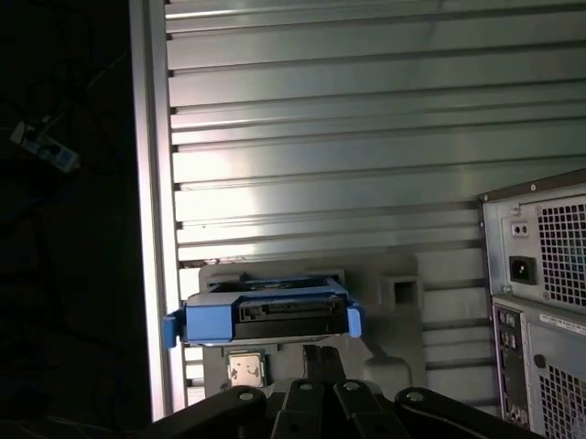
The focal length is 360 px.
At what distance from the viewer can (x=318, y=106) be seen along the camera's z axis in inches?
14.66

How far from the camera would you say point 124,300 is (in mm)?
1185

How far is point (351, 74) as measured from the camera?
14.69 inches

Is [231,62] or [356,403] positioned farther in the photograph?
[231,62]

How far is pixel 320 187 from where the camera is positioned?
1.212 ft

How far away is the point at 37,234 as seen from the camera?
1188 millimetres

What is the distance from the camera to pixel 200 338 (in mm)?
206

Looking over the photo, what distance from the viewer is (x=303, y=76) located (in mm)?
374

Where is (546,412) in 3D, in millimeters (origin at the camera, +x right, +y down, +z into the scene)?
(201, 149, 285)

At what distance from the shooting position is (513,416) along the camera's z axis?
329mm

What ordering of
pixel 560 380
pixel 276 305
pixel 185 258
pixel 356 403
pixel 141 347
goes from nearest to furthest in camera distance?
1. pixel 356 403
2. pixel 276 305
3. pixel 560 380
4. pixel 185 258
5. pixel 141 347

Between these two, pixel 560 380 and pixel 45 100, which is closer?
pixel 560 380

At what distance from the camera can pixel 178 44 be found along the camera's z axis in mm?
376

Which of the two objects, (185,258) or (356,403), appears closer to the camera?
(356,403)

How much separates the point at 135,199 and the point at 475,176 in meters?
1.095

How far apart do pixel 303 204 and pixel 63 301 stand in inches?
45.39

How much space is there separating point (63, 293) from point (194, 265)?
41.77 inches

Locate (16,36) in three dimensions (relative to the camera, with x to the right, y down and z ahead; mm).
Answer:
(-936, -639, 1217)

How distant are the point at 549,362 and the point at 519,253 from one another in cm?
9.5

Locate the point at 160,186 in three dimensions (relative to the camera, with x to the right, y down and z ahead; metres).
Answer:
(-0.136, -0.039, 0.371)

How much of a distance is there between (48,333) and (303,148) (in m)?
1.233

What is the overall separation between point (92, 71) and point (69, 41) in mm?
135

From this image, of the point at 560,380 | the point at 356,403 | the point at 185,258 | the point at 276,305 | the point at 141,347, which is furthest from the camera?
the point at 141,347
